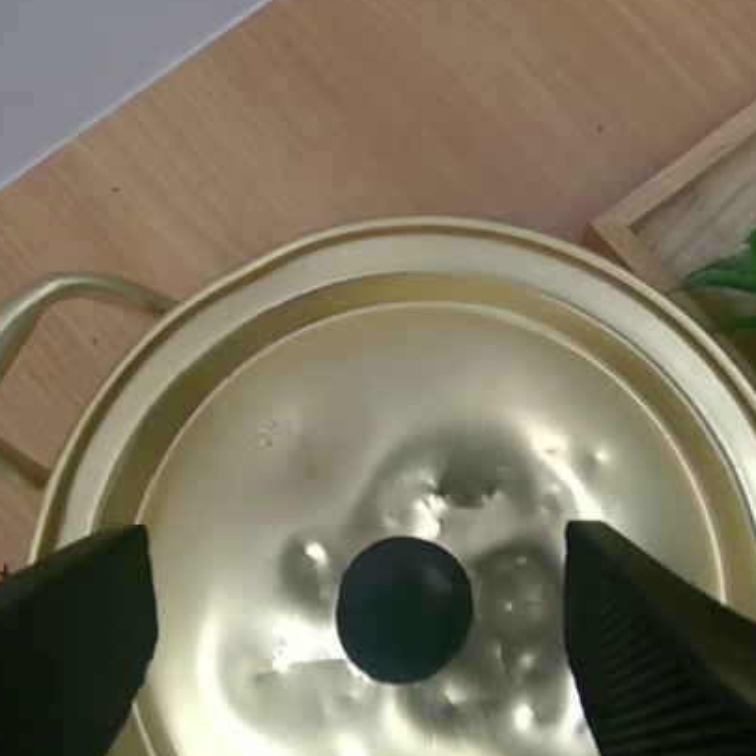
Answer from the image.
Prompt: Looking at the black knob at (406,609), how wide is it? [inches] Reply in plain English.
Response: The black knob at (406,609) is approximately 1.0 inches in width.

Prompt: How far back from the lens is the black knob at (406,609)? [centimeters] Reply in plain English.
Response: Along the camera's viewing axis, the black knob at (406,609) is 12.9 centimeters out.

